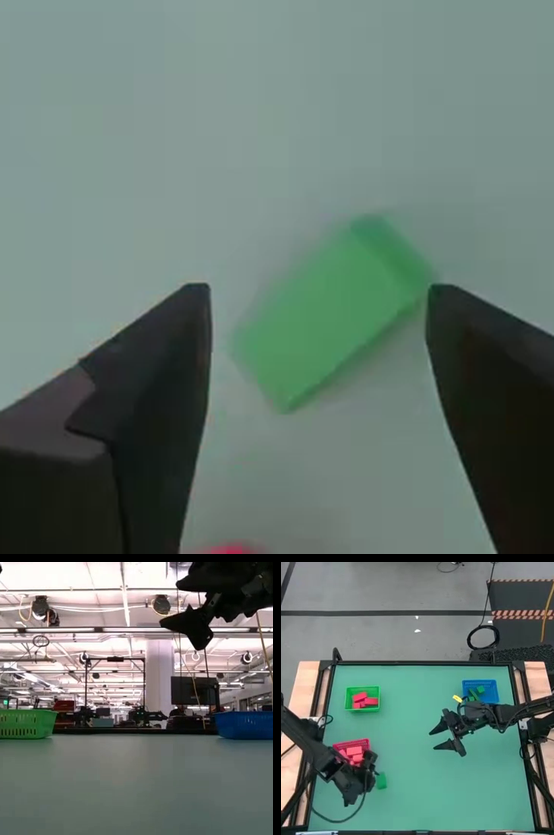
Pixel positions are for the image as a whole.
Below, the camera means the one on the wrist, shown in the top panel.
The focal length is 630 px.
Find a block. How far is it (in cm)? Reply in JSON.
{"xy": [330, 308], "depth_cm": 18.4}
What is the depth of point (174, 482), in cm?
8.4
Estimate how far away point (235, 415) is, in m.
0.203
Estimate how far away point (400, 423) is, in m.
0.192
